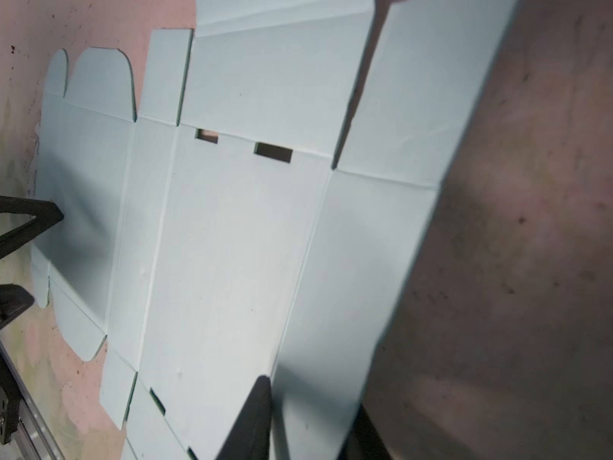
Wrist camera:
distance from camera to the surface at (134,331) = 157 mm
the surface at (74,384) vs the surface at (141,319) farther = The surface at (74,384)
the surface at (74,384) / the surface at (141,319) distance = 135 mm
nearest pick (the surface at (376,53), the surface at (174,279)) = The surface at (376,53)
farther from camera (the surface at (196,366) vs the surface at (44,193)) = The surface at (44,193)
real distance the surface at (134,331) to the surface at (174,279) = 56 mm
